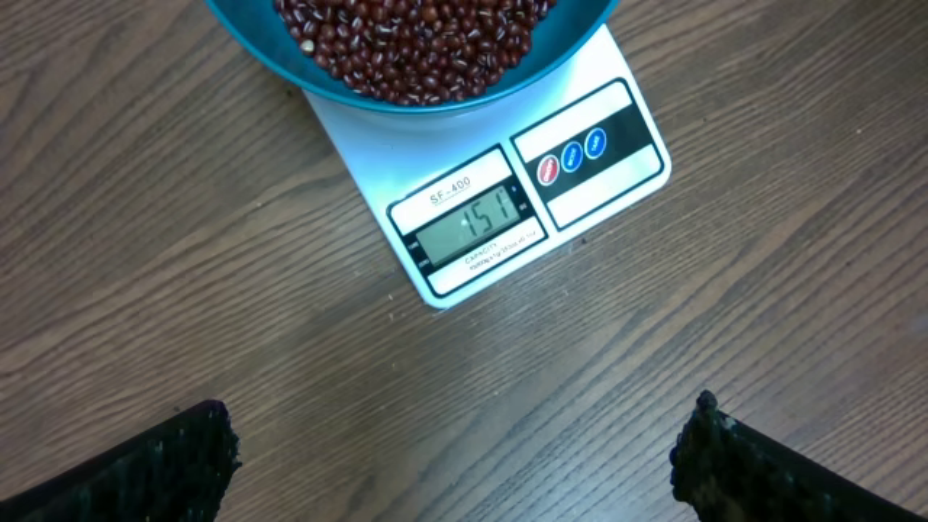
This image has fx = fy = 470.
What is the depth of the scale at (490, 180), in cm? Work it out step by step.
Real size ≈ 15.1 cm
Edges: (370, 205), (625, 61)
Apparent size = √((625 − 370)² + (205 − 61)²) = 293 px
Distance from the camera = focal length × real size ÷ apparent size = 470 × 15.1 ÷ 293 = 24.2 cm
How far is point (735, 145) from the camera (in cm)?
26.7
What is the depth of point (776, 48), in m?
0.267
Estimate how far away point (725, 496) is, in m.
0.084
